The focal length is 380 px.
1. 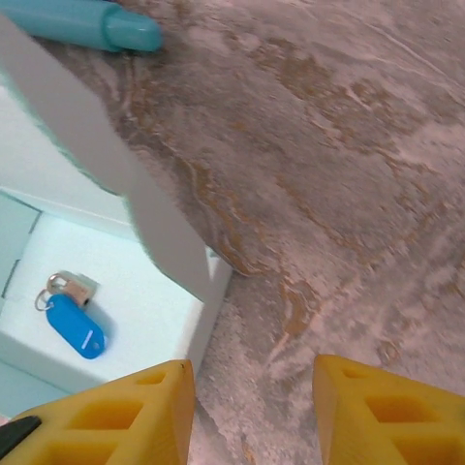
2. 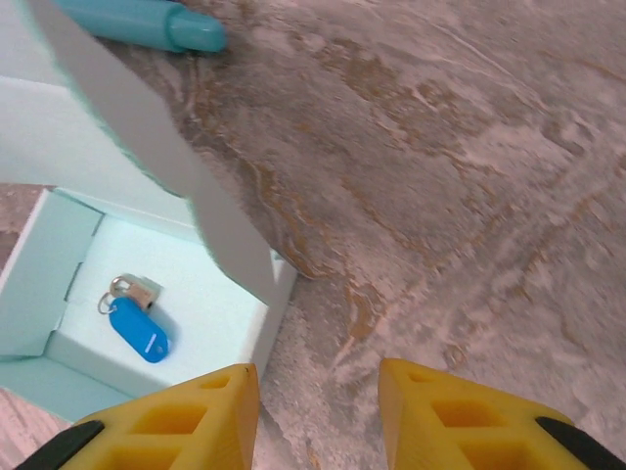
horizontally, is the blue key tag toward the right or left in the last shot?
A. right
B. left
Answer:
B
